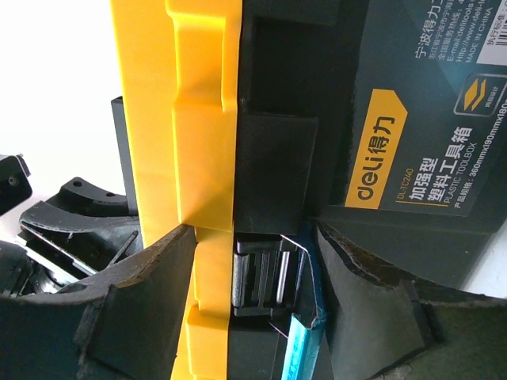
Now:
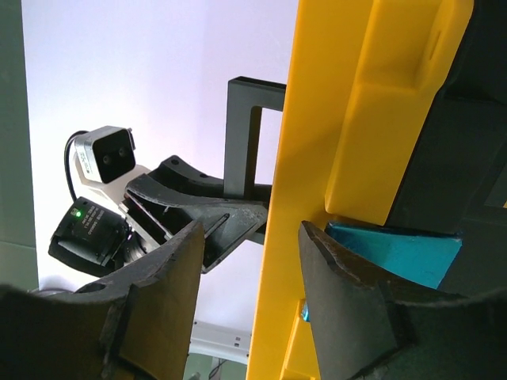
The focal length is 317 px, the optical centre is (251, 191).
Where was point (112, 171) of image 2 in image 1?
[3, 203]
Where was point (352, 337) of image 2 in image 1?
on the gripper
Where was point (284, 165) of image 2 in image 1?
moved
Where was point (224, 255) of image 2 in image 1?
hidden
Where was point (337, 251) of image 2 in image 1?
on the gripper
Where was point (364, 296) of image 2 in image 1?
on the gripper
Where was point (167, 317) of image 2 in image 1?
on the gripper
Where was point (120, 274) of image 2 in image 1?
on the gripper
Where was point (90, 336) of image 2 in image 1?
on the gripper
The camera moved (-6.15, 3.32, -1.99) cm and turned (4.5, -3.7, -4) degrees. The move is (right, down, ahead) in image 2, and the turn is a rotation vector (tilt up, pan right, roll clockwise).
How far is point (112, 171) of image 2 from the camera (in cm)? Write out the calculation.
In image 1: (3, 203)
Lens distortion: small
Without the rotation = (3, 203) rotated by (-4.5, 3.7, 4) degrees = (33, 211)
Disparity in x = 33 - 112 = -79 px
Pixels from centre = 33 - 251 = -218 px
Depth = (focal length * move right - pixels from centre * move ahead) / disparity = (317 * (-6.15) - (-218) * (-1.99)) / (-79) = (-1949.55 - 433.82) / (-79) = -2383.37 / (-79) = 30.2 cm
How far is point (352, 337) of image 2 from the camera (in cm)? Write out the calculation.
In image 1: it moves with the camera, so can't triangulate
Estimated depth ~ 7.5 cm
